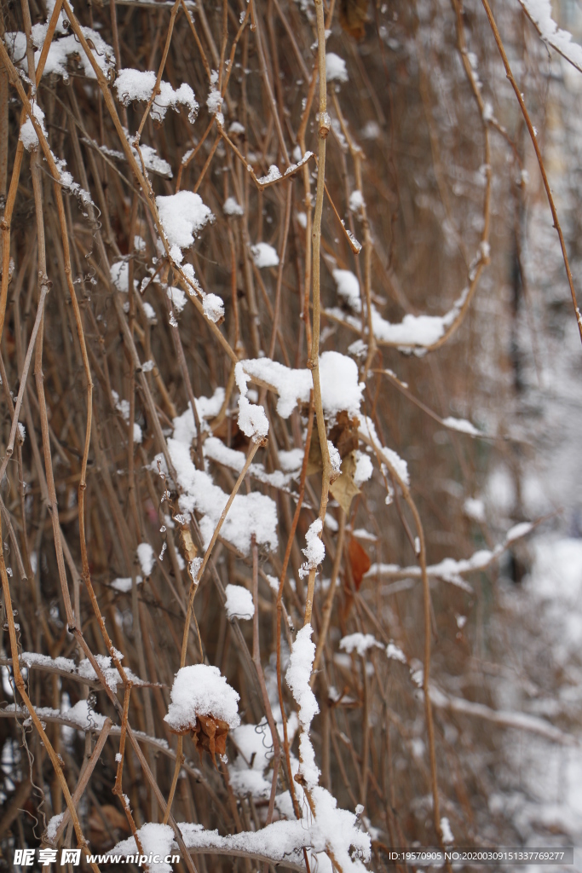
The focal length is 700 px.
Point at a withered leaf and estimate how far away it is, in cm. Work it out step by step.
Position in the image: (346, 483)
Opposite edges: (346, 514), (350, 452)
Apparent size = sqrt((350 - 346)**2 + (514 - 452)**2) = 62 px
Real size ~ 4.0 cm
Distance = focal length * real size / apparent size = 700 * 4.0 / 62 = 45.2 cm
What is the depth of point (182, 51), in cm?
54.2
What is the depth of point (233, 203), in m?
0.496
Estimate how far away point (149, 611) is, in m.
0.513
